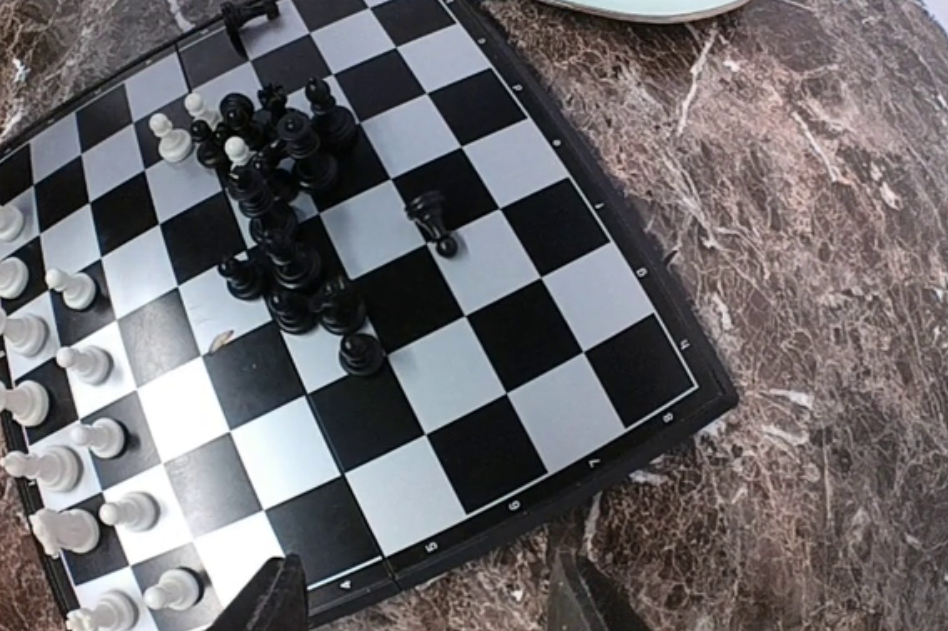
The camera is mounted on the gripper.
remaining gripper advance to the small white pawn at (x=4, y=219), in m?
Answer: 0.151 metres
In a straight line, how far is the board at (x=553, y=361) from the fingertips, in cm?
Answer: 11.7 centimetres
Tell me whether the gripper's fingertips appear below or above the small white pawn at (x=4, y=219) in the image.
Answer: below
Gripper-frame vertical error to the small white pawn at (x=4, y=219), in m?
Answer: 0.025 metres up
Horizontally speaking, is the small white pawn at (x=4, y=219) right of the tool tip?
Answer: no
